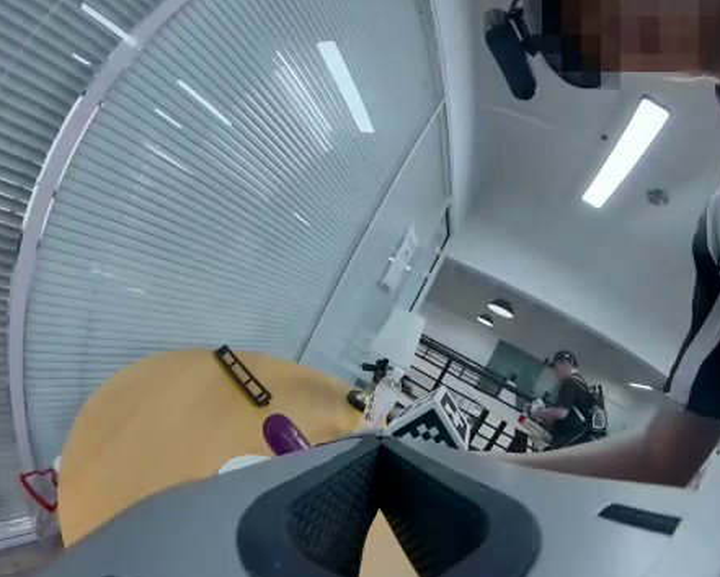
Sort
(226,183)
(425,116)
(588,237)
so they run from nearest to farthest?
(226,183), (425,116), (588,237)

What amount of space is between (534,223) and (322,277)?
2.97 meters

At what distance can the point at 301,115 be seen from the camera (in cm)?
67.2

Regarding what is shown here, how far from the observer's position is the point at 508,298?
4170mm

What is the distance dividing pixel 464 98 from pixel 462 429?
2.16m

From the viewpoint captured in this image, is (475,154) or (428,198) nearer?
(428,198)

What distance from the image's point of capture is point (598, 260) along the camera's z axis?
2.43m

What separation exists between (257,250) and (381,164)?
73.9 cm

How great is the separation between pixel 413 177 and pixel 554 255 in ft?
8.12

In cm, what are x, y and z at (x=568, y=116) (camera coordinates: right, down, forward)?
(160.5, -141.4, 138.1)

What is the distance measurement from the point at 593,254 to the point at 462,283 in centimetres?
232.9

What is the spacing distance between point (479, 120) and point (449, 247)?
1602 mm

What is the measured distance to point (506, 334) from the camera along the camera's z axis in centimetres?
409.8

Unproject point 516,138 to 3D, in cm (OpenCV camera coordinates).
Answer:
(141.7, -143.5, 188.2)

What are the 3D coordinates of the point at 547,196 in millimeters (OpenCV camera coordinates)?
(2031, -1058, 2238)

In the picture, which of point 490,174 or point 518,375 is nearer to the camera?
point 490,174

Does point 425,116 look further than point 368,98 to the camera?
Yes

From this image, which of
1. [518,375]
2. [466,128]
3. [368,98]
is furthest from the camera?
[518,375]

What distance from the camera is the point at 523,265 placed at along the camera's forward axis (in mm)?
2774

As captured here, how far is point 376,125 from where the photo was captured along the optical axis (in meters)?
0.97

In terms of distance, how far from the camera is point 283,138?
0.66 m

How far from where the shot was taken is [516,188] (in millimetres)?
2425

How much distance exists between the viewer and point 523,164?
2.09 meters
